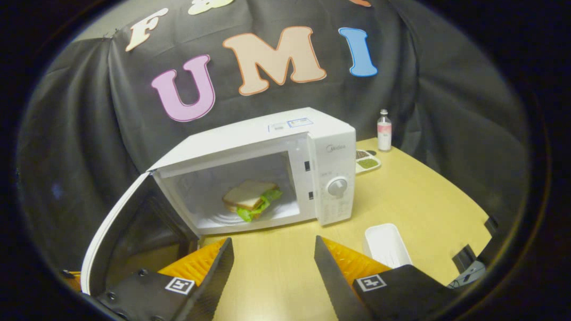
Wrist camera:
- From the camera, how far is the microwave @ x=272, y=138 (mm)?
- About 295 millimetres.
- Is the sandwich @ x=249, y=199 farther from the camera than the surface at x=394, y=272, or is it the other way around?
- The sandwich @ x=249, y=199.
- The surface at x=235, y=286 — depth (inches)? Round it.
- About 10 inches.
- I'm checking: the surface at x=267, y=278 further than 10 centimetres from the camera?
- Yes.
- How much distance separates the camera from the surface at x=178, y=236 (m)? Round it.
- About 0.31 metres.
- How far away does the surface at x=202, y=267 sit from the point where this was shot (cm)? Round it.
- About 8 centimetres.
